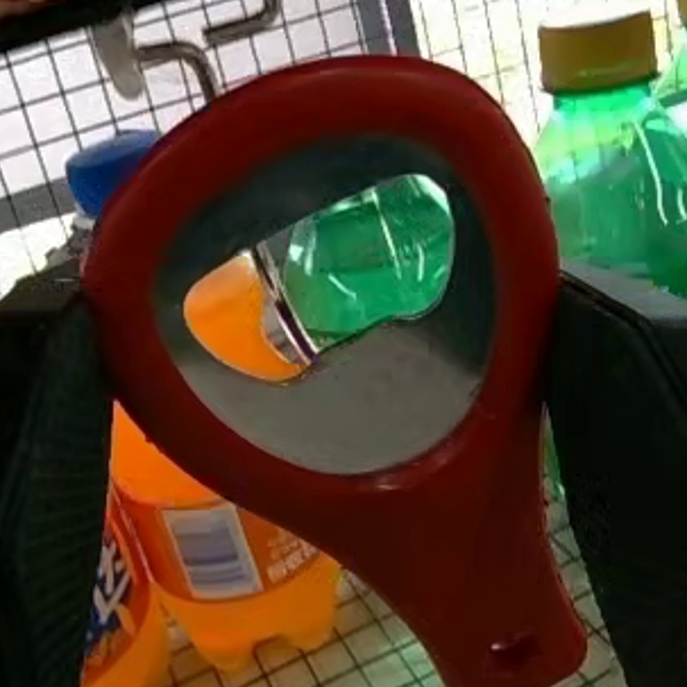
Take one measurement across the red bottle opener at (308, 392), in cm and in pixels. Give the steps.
True span ≈ 4.2 cm
Endpoints: (123, 406), (539, 376)
Span in the image = √((539 − 123)² + (406 − 376)²) = 417 px
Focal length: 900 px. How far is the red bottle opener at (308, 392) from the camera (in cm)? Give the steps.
Depth = focal length × true span ÷ span in the image = 900 × 4.2 ÷ 417 = 9.1 cm
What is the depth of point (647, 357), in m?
0.072
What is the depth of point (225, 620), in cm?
25.7
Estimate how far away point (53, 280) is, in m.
0.091
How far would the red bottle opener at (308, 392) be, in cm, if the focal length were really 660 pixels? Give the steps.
Depth = focal length × true span ÷ span in the image = 660 × 4.2 ÷ 417 = 6.6 cm
